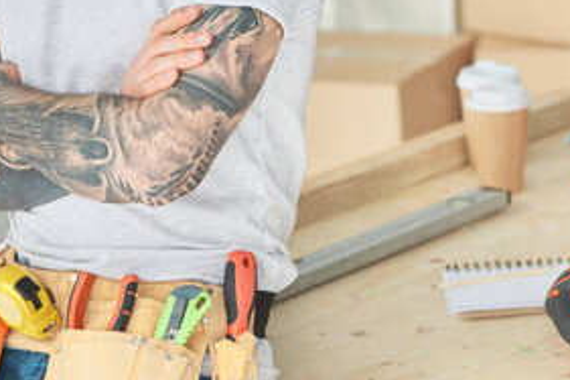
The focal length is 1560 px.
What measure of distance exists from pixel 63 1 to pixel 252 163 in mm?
306

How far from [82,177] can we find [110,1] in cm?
23

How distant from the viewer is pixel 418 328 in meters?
2.02

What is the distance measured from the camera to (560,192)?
8.19 ft

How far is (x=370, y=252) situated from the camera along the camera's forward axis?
2.24 metres

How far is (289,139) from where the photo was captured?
6.24 feet

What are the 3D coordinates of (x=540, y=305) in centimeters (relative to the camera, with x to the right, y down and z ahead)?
(33, 15, 204)

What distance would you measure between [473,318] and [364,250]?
26 cm

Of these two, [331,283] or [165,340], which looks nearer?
[165,340]

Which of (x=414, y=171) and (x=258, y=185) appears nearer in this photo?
(x=258, y=185)

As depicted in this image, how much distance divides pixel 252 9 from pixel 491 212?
806mm

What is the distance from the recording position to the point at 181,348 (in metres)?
1.74

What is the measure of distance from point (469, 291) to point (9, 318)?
0.62 meters

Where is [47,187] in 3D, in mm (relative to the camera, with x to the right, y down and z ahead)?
(-285, -3, 1886)

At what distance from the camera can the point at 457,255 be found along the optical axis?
2.25 meters

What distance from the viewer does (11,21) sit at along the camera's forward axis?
6.41ft

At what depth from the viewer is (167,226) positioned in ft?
6.06

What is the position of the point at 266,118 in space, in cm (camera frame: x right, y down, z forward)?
(-2, -9, 187)

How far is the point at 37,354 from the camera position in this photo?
6.08 ft

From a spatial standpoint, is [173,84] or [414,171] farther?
[414,171]

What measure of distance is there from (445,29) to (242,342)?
2758mm
